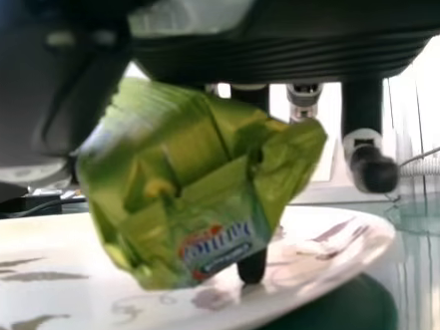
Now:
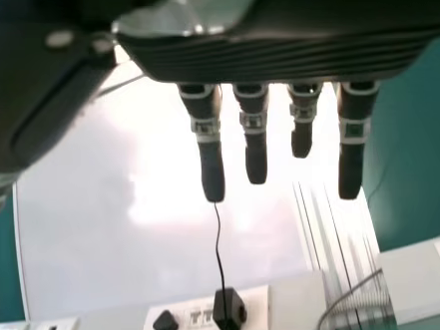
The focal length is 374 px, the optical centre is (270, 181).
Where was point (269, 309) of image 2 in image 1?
[334, 160]
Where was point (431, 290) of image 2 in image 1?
out of view
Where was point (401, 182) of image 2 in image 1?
out of view
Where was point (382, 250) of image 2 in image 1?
out of view
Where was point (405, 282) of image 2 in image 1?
out of view
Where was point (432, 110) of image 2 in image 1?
out of view
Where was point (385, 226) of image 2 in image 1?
out of view
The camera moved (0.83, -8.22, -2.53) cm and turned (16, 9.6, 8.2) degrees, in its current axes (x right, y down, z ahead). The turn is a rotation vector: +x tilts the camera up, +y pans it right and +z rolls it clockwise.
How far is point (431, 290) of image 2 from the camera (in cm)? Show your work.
Same point in image 1: out of view, so can't triangulate
Depth by eye ≈ 45.8 cm
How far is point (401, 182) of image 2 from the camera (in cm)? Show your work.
Same point in image 1: out of view, so can't triangulate
Depth by eye ≈ 57.7 cm
